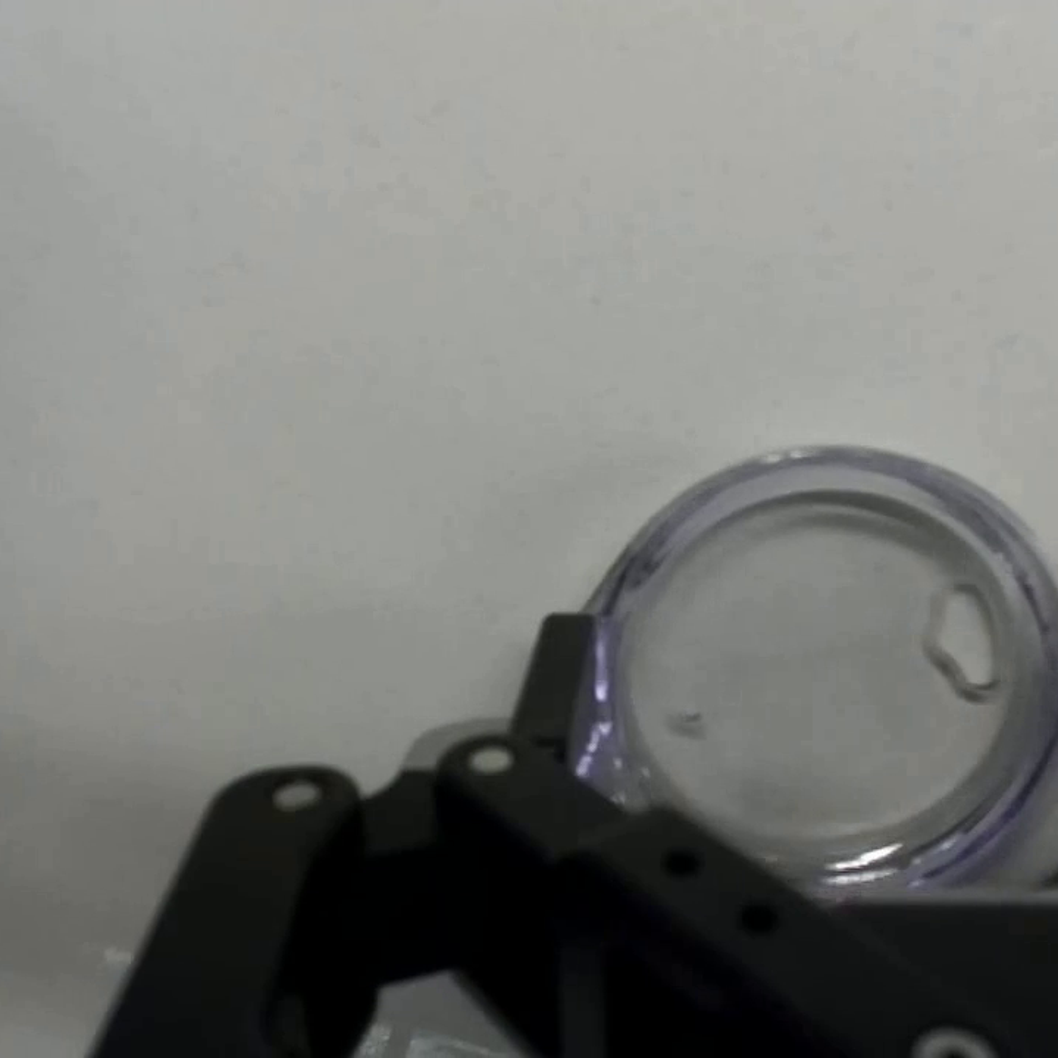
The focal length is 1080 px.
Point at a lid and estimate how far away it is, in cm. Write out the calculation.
Pixel: (838, 681)
Edges: (618, 561), (1056, 759)
Size in pixels = sqrt((1056 - 618)^2 + (759 - 561)^2) = 481 px
Real size: about 7.9 cm
Distance = focal length * real size / size in pixels = 1080 * 7.9 / 481 = 17.7 cm
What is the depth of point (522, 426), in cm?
16.7
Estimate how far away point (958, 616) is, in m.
0.17
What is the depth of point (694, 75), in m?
0.15
